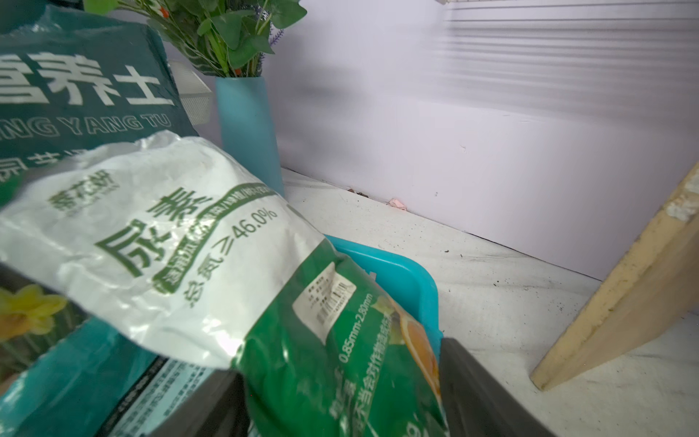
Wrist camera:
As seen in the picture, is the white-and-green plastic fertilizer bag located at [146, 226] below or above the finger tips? above
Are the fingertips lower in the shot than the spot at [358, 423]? no
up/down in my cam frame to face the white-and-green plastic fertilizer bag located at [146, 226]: up
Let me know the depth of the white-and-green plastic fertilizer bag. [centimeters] ~10.1 centimetres
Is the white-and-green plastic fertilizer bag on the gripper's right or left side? left
